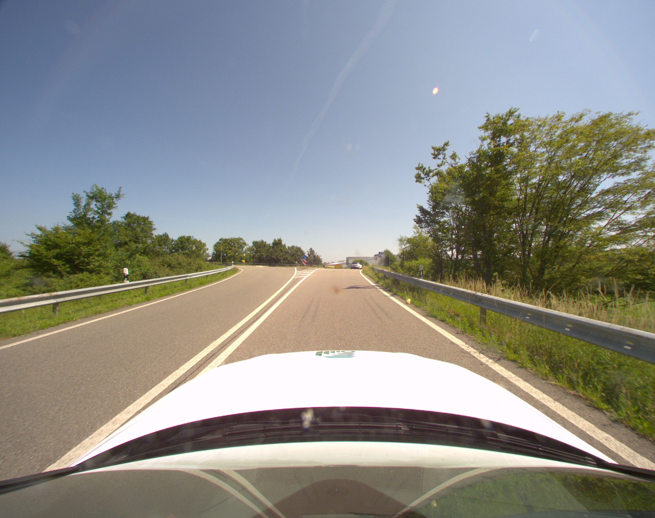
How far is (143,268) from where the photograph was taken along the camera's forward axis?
51.3 feet

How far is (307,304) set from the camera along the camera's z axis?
8182mm

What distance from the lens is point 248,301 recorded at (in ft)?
29.7

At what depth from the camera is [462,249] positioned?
15558 mm

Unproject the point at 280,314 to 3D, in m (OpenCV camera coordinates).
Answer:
(-1.40, 1.54, 6.73)

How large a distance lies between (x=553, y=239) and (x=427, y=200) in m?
6.55

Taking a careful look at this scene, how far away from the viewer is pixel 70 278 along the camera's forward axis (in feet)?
35.1

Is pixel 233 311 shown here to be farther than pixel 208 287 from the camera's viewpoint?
No

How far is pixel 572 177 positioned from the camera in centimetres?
908

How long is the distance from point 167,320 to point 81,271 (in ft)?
32.7

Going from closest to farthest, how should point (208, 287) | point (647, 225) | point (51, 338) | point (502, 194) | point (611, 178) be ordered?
1. point (51, 338)
2. point (647, 225)
3. point (611, 178)
4. point (502, 194)
5. point (208, 287)

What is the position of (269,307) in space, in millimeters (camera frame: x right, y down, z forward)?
(-1967, 1559, 7736)

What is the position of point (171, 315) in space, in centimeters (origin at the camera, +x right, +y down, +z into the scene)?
(-456, 161, 697)

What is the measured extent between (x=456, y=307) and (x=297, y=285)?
29.8 feet

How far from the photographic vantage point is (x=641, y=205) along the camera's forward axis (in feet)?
29.6

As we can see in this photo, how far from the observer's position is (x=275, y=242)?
7419cm

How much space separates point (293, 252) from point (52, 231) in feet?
208

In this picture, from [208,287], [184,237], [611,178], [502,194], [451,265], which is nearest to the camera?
[611,178]

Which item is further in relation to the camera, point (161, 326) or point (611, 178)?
point (611, 178)

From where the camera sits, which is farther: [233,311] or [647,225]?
[647,225]

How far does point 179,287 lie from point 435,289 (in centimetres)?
1201

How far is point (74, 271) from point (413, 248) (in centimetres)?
2843

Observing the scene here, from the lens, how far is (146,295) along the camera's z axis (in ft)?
32.2
